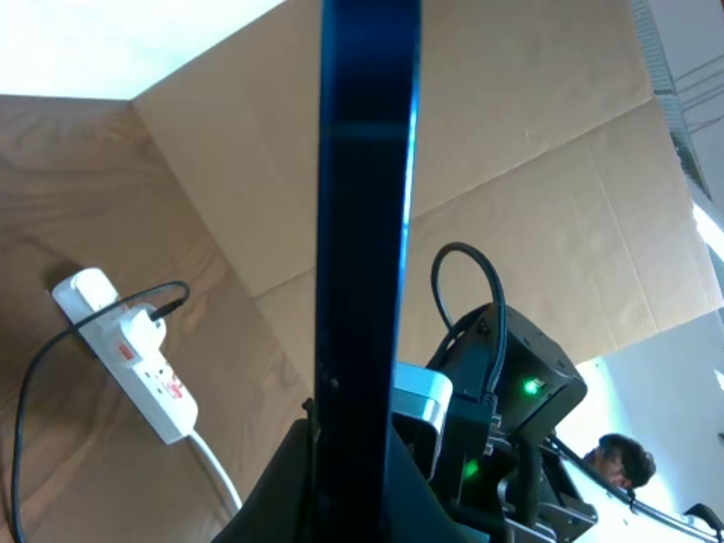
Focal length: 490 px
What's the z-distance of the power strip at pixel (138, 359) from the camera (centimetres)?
The camera is 48.2 centimetres from the power strip at pixel (138, 359).

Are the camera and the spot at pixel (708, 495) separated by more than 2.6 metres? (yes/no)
Yes

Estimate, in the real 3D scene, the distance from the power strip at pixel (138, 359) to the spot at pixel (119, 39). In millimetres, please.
Approximately 387 millimetres.

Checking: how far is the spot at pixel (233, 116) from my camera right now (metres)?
It's roughly 0.846 metres from the lens.

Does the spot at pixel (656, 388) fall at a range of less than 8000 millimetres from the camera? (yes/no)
Yes

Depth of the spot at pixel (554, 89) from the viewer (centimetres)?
That's 81.1 centimetres.

